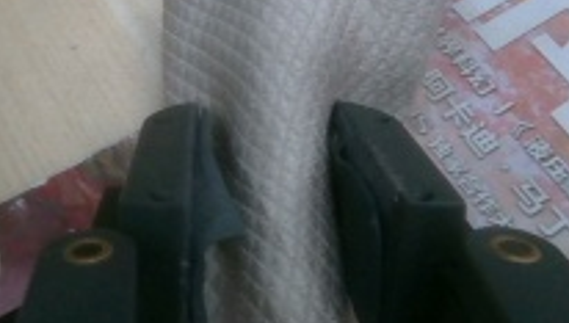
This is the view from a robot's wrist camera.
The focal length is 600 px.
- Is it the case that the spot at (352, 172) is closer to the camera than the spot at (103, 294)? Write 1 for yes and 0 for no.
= 0
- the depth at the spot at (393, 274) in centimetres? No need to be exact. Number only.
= 8
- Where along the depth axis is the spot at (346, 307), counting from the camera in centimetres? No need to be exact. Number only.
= 9
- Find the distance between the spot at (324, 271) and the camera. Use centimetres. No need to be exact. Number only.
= 9
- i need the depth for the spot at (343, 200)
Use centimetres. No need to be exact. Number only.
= 9
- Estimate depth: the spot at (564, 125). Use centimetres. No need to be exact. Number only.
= 13
